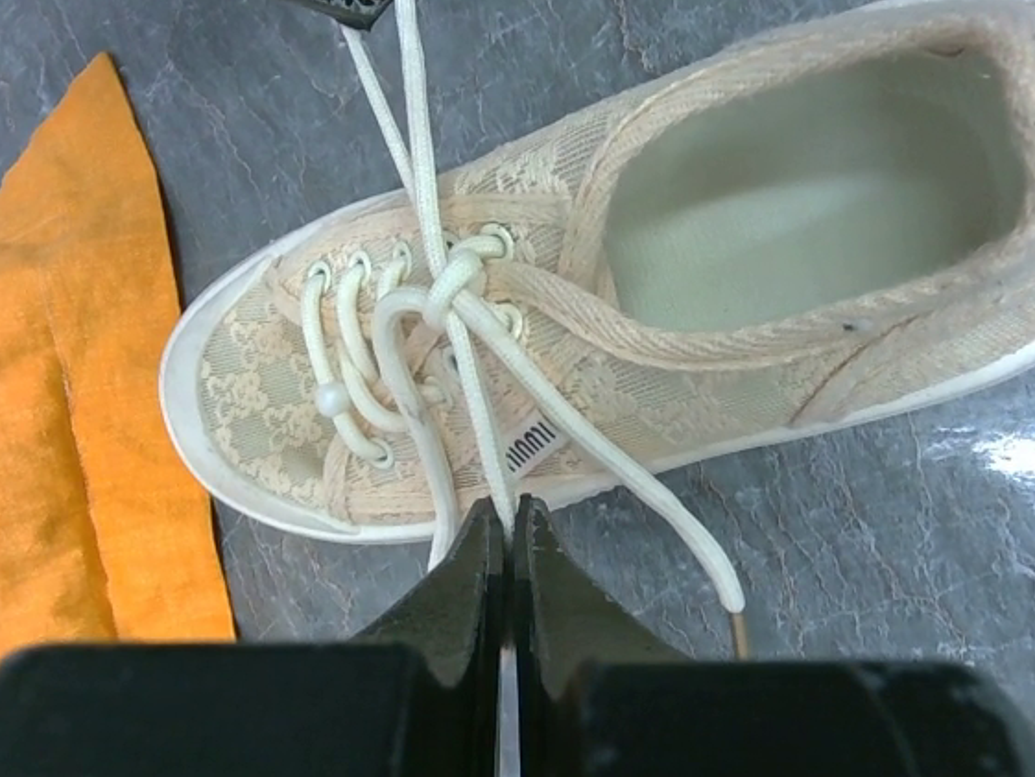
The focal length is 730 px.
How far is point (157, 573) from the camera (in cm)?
28.8
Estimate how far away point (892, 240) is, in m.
0.128
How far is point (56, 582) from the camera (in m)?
0.272
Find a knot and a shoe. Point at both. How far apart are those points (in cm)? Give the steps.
Knot: pixel (463, 266), depth ≈ 13.2 cm
Shoe: pixel (829, 227), depth ≈ 13.3 cm
Offset in the image plane ≈ 6.8 cm
Depth offset = 13.3 − 13.2 = 0.1 cm
Total distance = √(offset in the image plane² + depth offset²) = √(6.8² + 0.1²) = 6.8 cm
